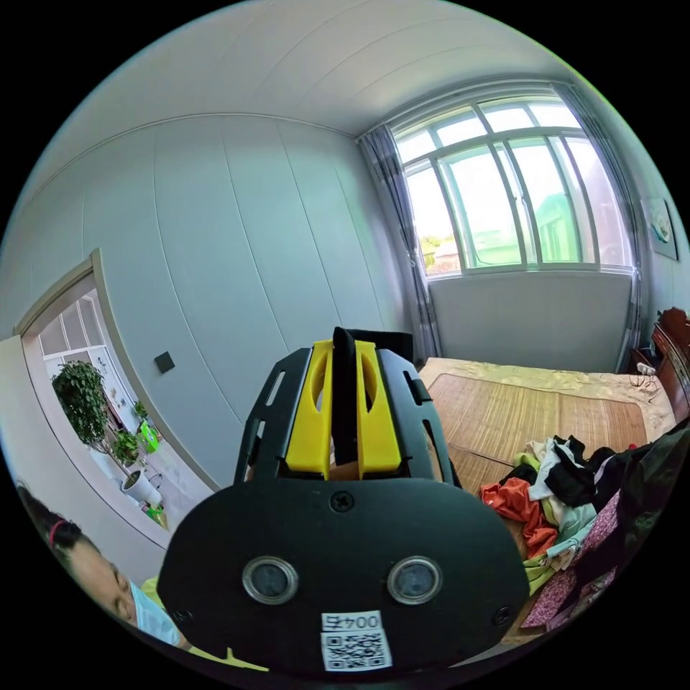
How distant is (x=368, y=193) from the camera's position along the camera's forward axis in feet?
8.843

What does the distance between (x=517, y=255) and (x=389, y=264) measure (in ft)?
6.725

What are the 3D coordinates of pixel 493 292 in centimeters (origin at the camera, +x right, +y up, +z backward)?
(210.4, 86.4, -236.3)

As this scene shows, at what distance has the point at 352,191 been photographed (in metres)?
2.500

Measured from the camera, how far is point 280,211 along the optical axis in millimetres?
1897

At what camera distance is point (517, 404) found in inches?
52.56

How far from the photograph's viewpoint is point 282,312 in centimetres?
207.8

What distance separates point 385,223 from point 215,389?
3.458 meters

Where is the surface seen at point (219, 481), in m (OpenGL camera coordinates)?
(-1.446, -1.464, -1.721)

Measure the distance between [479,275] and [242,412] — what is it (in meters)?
3.550

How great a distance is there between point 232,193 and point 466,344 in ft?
12.378

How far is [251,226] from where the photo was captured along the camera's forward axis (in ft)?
5.651

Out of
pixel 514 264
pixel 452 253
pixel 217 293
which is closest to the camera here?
pixel 217 293

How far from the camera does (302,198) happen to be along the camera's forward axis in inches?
80.41

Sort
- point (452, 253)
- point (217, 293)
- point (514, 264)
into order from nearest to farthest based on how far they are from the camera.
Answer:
point (217, 293), point (514, 264), point (452, 253)

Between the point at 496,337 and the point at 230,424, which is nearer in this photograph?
the point at 230,424

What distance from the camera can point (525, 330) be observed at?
216.7cm

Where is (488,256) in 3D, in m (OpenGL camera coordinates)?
(2.153, 1.463, -2.408)

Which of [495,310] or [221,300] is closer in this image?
[221,300]

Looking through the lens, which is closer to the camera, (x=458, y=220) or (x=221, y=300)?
(x=221, y=300)

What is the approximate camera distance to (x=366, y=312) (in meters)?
2.863

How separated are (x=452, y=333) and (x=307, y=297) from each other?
7.783 feet

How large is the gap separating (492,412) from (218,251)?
2.881 metres
